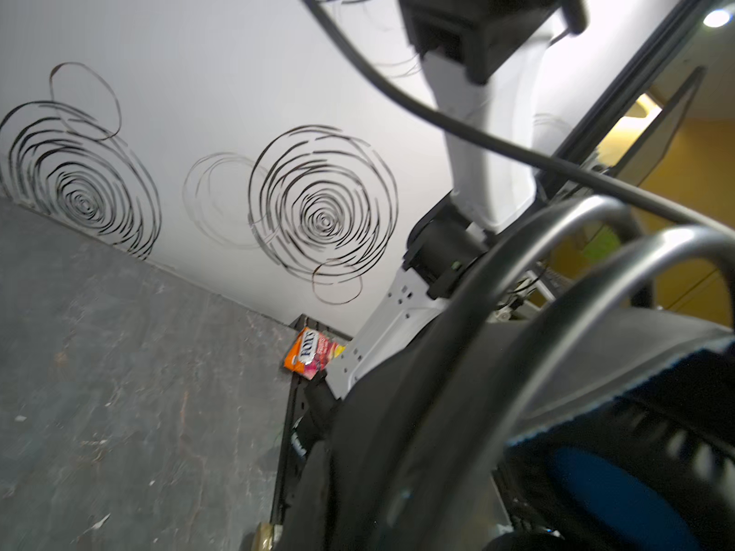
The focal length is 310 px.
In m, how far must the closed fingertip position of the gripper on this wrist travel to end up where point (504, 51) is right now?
0.197

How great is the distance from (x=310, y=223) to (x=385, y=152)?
0.204 meters

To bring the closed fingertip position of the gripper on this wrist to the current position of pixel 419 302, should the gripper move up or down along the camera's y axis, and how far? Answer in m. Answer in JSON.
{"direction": "up", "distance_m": 0.022}

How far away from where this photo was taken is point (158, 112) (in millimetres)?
533

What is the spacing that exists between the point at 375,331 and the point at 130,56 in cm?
59.4

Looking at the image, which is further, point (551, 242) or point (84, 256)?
point (84, 256)

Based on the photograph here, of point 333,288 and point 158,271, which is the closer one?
point 158,271

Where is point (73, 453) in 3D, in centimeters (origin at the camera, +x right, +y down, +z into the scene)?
(-34.2, 19.4, 32.1)

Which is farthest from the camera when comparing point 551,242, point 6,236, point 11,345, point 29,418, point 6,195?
point 6,195

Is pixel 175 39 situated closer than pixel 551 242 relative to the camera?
No

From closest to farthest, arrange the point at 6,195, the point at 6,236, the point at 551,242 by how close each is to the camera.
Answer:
the point at 551,242 → the point at 6,236 → the point at 6,195

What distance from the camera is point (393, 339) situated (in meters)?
0.381

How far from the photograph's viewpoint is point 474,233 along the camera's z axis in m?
0.344

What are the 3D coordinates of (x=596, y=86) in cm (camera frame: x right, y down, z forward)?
(40.0, -31.3, 59.3)

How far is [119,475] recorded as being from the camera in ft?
1.091

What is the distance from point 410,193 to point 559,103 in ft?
0.969

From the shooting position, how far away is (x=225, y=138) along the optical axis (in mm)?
563

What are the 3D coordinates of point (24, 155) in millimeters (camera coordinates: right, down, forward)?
(-668, -219, 537)

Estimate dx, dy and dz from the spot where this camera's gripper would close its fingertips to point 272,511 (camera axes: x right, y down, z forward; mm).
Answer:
(-120, 247, 308)

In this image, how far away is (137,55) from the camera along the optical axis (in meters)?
0.493

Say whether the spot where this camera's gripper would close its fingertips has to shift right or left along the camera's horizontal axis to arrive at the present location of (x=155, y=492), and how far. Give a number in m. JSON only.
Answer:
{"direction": "left", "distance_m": 0.245}

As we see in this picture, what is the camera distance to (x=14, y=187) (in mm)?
559

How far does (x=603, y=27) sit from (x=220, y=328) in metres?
0.829

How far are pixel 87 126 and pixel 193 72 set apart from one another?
9.06 inches

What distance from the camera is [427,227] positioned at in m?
0.359

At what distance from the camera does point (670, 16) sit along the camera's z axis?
21.69 inches

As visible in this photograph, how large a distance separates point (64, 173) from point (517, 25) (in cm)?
79.0
